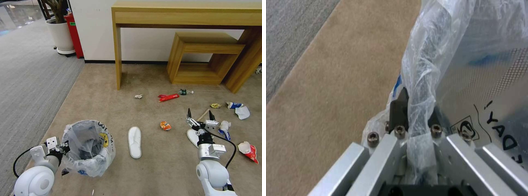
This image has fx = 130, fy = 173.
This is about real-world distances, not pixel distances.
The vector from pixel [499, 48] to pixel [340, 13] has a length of fifty-six centimetres.
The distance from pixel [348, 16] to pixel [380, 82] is twenty-seven centimetres.
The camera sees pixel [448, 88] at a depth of twenty-two centimetres.
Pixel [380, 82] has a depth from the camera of forty-six centimetres.
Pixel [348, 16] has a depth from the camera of fifty-four centimetres.
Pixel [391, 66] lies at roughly forty-nine centimetres from the camera.
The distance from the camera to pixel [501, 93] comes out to twenty centimetres.
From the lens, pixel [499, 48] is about seventeen centimetres away.
